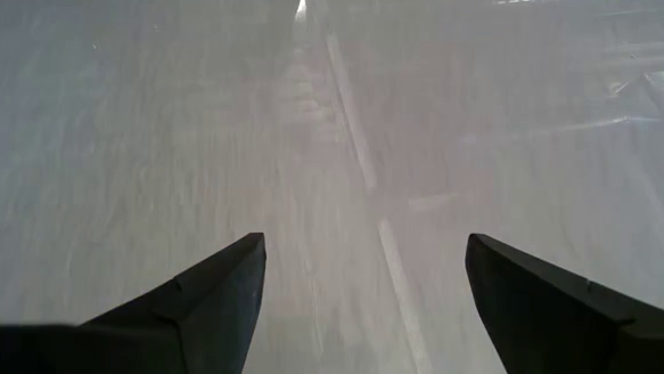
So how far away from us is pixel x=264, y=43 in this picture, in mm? 310 millimeters
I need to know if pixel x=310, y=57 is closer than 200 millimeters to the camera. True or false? false
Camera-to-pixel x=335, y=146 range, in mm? 282 millimeters
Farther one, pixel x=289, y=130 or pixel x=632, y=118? pixel x=632, y=118
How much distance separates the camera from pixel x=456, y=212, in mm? 275 millimeters
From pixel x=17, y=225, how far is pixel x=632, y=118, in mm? 490 millimeters
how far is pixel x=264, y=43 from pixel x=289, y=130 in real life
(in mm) 85 millimeters
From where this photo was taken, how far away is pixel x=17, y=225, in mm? 231 millimeters
